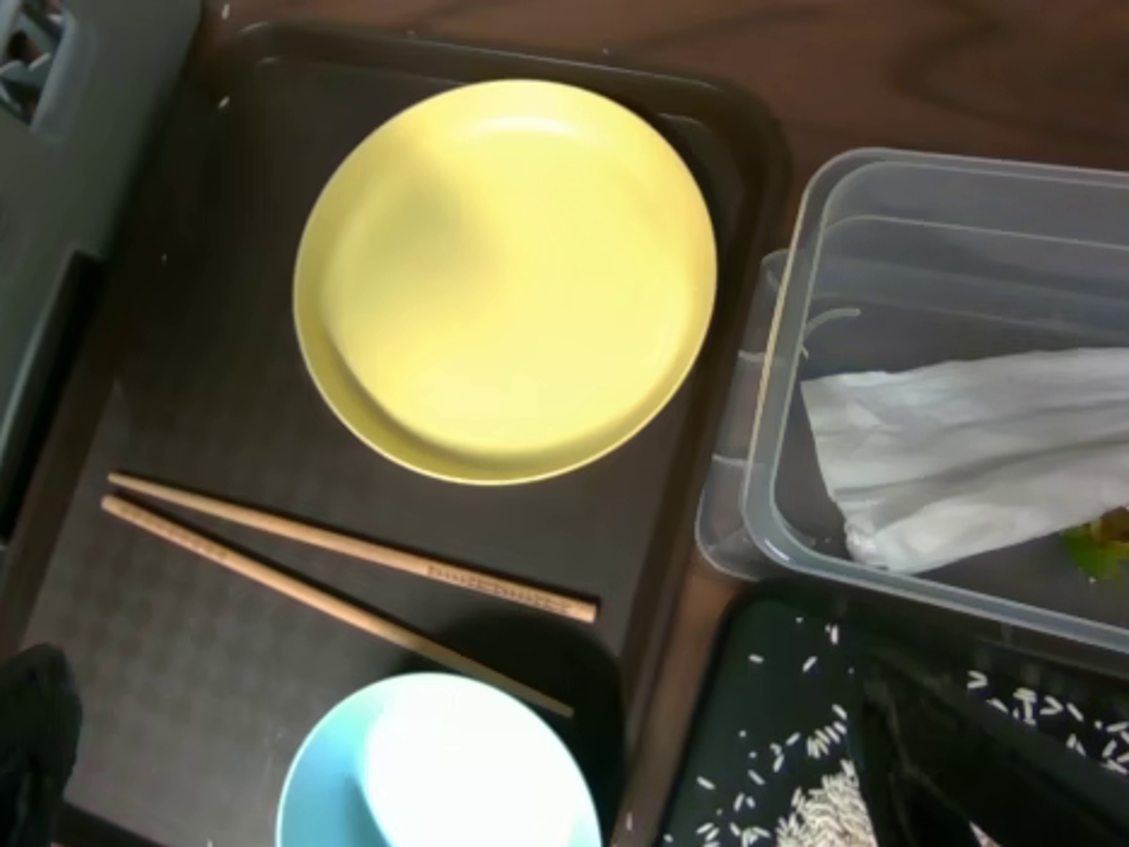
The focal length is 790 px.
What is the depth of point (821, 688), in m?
0.30
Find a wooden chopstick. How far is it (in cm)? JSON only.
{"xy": [495, 587], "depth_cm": 33.8}
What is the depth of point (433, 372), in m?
0.36
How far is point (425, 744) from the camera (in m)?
0.32
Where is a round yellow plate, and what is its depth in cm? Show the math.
Position in the image: (505, 269)
Endpoints: (355, 432), (655, 132)
Size in the image = √((655 − 355)² + (432 − 132)²) = 424 px
Physical size ≈ 18.8 cm
Depth = focal length × physical size / size in the image = 790 × 18.8 / 424 = 35.0 cm
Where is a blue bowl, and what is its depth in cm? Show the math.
Position in the image: (437, 780)
Endpoints: (290, 770), (577, 770)
Size in the image = 577 − 290 = 287 px
Physical size ≈ 11.1 cm
Depth = focal length × physical size / size in the image = 790 × 11.1 / 287 = 30.6 cm
